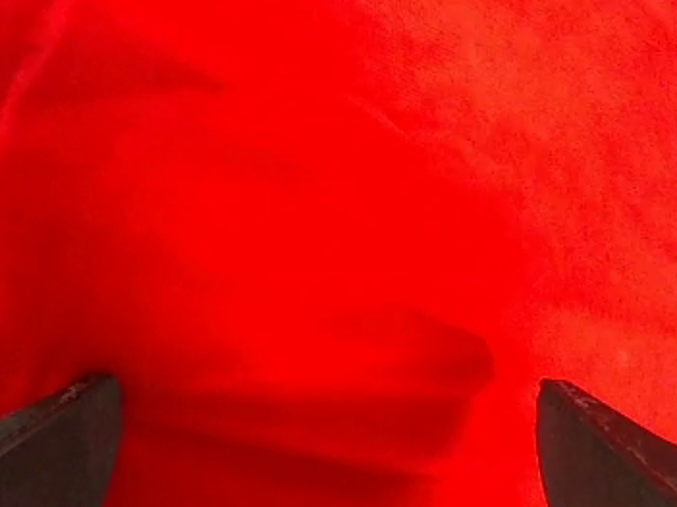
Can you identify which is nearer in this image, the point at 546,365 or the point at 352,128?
the point at 352,128

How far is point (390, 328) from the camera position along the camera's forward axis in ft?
0.507

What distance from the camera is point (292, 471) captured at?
162 mm

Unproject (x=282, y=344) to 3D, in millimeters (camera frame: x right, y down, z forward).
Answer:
(-11, 18, 151)

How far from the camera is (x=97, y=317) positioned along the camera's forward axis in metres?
0.142

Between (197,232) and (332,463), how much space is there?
0.060 m

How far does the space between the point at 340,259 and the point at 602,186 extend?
0.179 feet

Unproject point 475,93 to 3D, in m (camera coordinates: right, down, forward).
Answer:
(0.025, -0.029, 0.141)

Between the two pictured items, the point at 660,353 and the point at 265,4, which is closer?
the point at 265,4

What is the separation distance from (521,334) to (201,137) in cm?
7.8

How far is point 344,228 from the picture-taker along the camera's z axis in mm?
146

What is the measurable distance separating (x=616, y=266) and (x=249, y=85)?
8.4 centimetres

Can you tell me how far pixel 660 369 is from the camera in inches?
6.64

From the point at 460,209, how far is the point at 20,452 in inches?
3.52

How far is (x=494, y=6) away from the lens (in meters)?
0.136

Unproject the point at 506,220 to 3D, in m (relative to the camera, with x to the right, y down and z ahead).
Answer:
(0.033, -0.006, 0.151)

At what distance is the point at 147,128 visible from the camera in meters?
0.135

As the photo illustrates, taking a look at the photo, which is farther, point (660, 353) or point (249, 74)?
point (660, 353)

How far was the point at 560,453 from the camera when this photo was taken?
0.129 meters

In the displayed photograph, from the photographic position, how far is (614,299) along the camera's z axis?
161 millimetres

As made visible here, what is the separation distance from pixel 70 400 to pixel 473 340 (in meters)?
0.081
